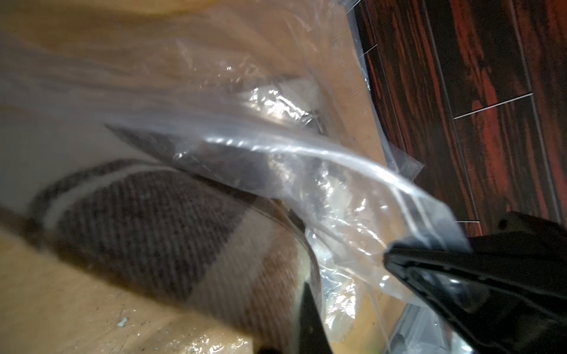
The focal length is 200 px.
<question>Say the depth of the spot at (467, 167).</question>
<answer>About 461 mm from the camera.</answer>
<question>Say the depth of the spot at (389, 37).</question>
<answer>About 495 mm from the camera.</answer>
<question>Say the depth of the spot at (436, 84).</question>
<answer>About 457 mm from the camera.</answer>
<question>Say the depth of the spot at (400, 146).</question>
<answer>About 554 mm from the camera.</answer>
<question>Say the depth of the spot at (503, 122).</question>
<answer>About 398 mm from the camera.</answer>
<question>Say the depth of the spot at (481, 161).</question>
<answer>About 440 mm from the camera.</answer>
